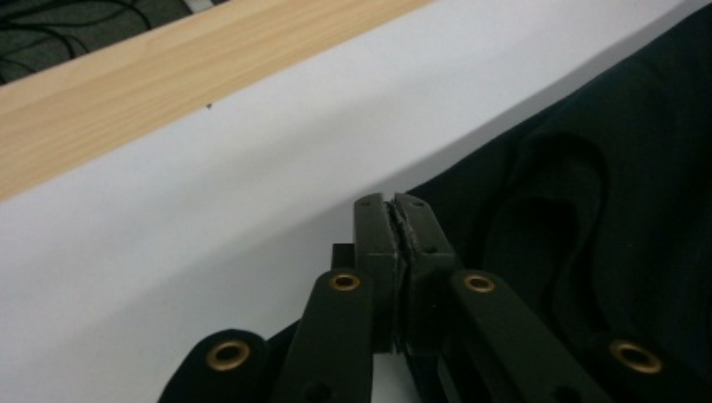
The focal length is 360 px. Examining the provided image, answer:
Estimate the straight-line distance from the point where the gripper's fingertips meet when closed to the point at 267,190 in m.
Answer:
0.096

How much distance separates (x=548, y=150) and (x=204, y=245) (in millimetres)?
187

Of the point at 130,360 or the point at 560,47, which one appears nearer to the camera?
the point at 130,360

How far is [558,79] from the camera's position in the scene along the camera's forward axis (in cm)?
23.4

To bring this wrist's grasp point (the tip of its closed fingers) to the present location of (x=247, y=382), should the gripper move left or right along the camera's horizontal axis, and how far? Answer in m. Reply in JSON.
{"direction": "left", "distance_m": 0.026}

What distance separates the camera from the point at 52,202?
7.04 inches

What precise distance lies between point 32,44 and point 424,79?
4.377 ft

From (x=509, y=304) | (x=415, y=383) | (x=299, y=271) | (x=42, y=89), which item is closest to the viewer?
(x=509, y=304)

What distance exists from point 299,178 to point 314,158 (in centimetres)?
1.5

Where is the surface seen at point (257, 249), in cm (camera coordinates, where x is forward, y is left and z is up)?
(17.7, 4.7, -2.4)

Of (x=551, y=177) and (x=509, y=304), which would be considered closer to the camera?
(x=509, y=304)

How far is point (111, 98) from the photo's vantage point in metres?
0.231

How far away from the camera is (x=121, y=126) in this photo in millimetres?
224

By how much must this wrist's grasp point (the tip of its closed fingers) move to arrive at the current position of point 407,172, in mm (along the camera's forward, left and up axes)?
(87, -18, 22)

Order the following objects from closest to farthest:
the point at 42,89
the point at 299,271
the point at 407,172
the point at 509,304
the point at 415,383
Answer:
1. the point at 509,304
2. the point at 415,383
3. the point at 299,271
4. the point at 407,172
5. the point at 42,89

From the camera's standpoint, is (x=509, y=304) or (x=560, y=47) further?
(x=560, y=47)

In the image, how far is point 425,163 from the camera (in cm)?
20.2

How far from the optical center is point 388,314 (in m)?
0.085

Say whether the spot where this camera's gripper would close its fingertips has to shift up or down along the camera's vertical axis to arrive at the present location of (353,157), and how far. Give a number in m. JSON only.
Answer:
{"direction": "up", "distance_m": 0.031}

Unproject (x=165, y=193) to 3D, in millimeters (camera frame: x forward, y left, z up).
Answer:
(185, 96, 3)

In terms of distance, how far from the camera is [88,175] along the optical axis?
0.609 ft

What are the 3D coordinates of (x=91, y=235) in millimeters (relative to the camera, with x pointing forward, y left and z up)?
(174, 126, -17)

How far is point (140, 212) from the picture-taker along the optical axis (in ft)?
0.590

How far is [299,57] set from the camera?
0.254 meters

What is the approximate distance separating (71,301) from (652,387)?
20.3cm

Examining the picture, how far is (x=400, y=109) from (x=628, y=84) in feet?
0.451

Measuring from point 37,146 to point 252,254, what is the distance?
15.5 cm
